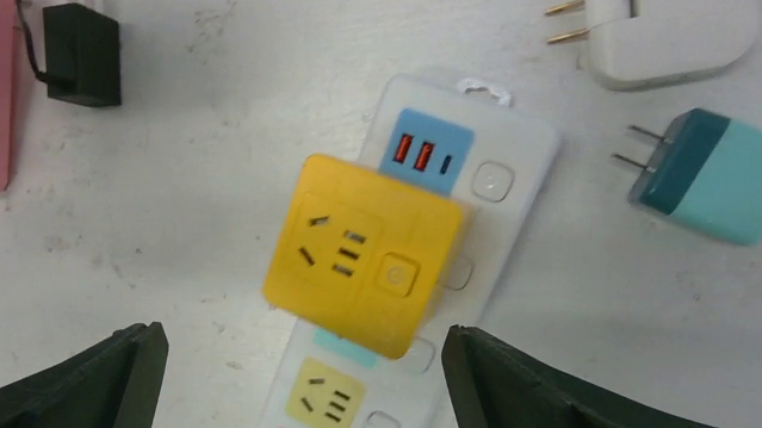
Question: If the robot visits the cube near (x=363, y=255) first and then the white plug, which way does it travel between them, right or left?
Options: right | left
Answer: right

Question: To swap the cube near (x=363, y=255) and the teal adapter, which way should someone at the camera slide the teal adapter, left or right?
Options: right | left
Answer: left

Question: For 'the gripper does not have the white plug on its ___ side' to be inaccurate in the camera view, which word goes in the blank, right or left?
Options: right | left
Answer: right

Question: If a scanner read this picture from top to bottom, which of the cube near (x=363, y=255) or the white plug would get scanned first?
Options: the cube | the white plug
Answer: the white plug

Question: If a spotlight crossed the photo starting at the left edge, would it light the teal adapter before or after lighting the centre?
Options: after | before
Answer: after

